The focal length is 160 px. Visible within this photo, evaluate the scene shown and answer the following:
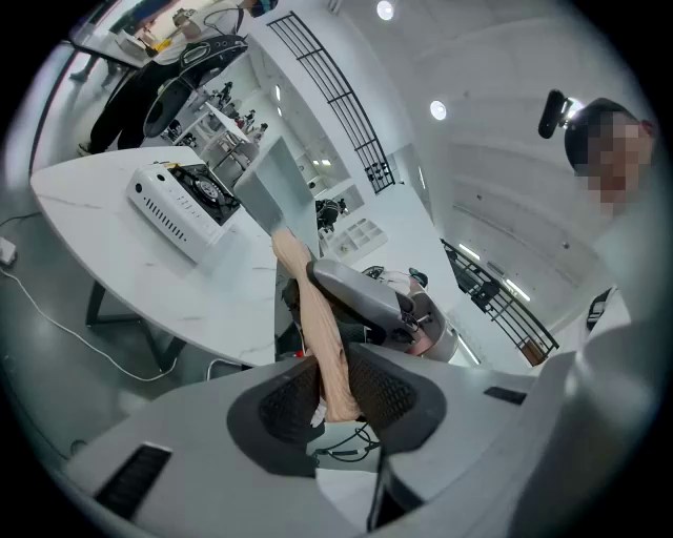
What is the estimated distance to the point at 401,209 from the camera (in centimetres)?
376.1

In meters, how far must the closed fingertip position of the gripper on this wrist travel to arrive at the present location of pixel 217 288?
0.428

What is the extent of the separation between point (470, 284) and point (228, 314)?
192.04 inches

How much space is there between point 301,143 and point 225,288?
5645 millimetres

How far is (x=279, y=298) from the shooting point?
2.110 feet

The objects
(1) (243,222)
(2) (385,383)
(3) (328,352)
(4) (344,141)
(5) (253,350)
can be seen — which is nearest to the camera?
(2) (385,383)

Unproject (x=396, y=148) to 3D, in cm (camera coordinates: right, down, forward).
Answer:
(194.8, -386.5, 419.8)

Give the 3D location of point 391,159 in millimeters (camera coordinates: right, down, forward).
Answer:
(1806, -3580, 4418)

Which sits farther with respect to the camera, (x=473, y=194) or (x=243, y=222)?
(x=473, y=194)

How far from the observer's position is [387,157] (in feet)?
14.215

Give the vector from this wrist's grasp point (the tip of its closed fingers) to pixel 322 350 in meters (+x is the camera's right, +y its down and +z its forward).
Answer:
(-0.017, -0.001, -0.015)

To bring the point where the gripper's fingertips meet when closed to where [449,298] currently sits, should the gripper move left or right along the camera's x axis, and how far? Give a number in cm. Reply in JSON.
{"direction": "right", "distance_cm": 169.0}

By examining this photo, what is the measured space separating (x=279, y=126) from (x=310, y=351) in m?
6.019

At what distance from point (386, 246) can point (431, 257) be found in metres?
0.981

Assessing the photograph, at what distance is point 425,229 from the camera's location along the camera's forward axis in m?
2.999

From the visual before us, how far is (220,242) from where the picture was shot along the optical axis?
1.575ft

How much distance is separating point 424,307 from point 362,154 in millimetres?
5323

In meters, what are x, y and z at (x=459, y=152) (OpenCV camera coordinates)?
(3.710, -3.514, 3.436)

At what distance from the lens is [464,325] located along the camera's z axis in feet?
9.955

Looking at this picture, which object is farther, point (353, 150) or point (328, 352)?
point (353, 150)

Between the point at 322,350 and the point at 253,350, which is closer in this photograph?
the point at 322,350

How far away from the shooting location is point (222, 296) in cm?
37.9

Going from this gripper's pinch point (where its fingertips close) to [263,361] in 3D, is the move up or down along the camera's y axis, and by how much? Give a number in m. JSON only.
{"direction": "down", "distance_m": 0.203}

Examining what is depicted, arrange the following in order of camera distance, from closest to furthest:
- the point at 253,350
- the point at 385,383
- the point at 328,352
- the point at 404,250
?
the point at 385,383
the point at 328,352
the point at 253,350
the point at 404,250

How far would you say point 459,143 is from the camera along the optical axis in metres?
3.206

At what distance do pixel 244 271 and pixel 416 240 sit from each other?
316.7 cm

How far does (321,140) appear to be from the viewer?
12.688 ft
